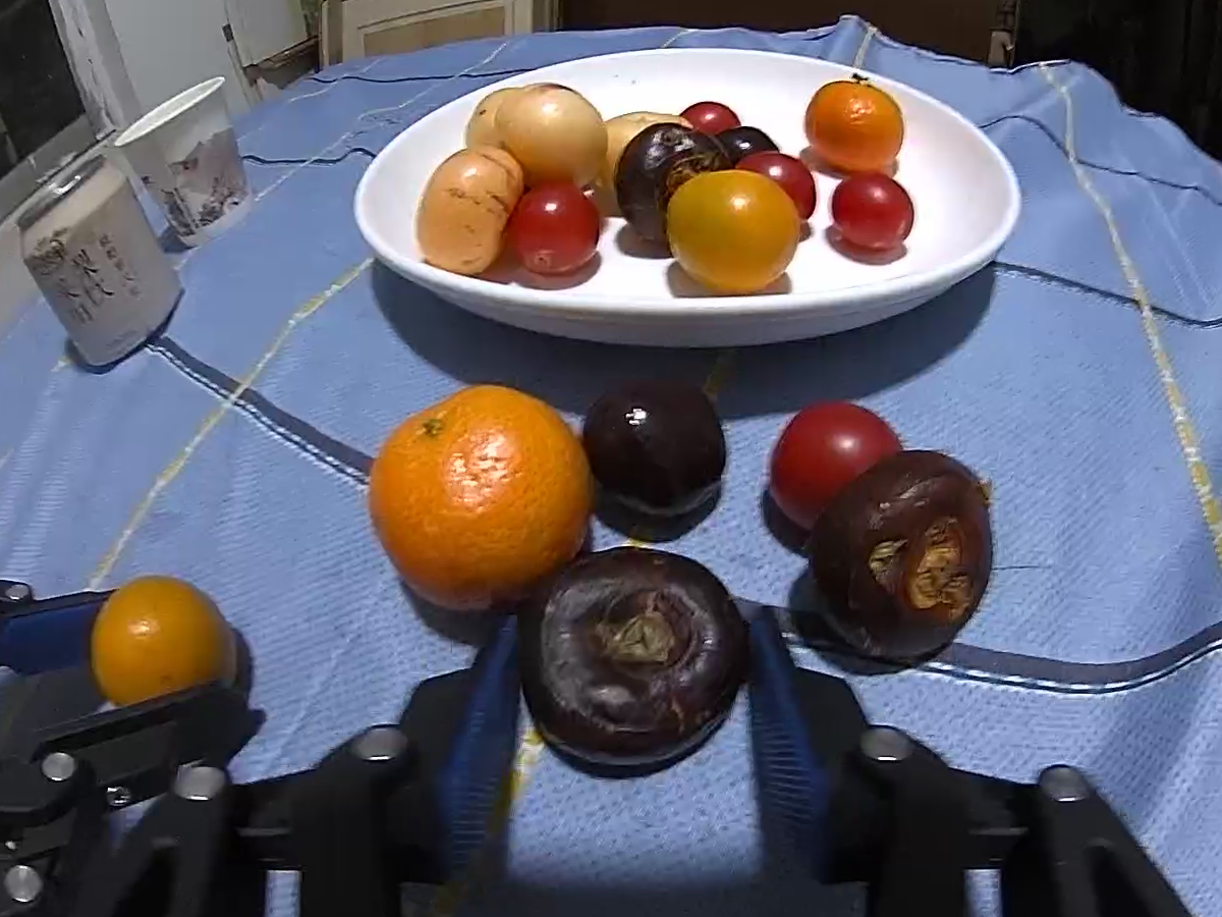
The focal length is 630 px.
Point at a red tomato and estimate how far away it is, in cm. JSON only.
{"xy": [831, 446], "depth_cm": 12.5}
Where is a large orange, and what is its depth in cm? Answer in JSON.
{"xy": [480, 494], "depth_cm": 10.9}
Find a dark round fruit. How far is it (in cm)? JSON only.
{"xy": [655, 446], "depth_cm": 13.2}
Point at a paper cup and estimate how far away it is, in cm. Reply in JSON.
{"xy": [189, 166], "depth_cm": 24.5}
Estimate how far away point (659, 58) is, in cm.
29.5
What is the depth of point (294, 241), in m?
0.257
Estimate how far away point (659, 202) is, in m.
0.185
